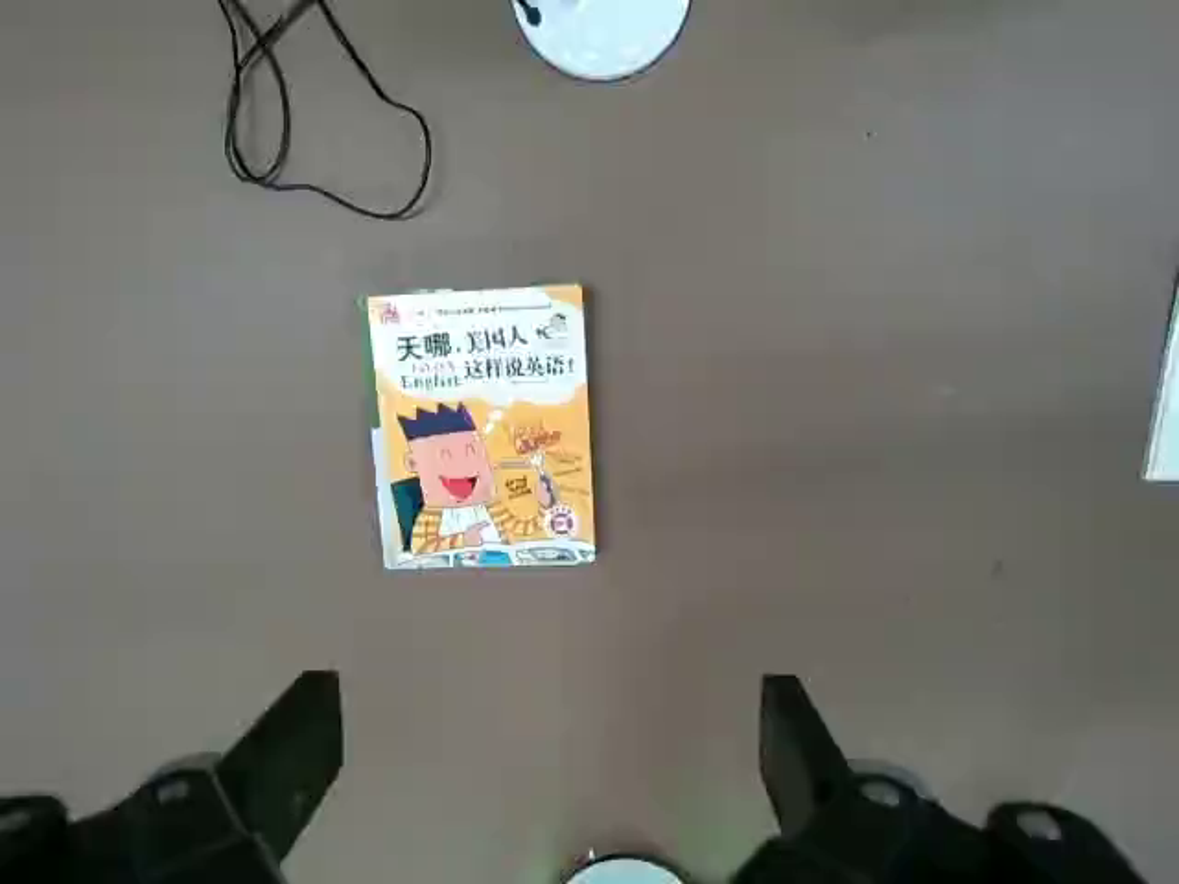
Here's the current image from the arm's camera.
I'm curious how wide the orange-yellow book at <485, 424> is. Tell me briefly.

Looks like 18.4cm.

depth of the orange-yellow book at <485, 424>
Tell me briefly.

Around 59.9cm.

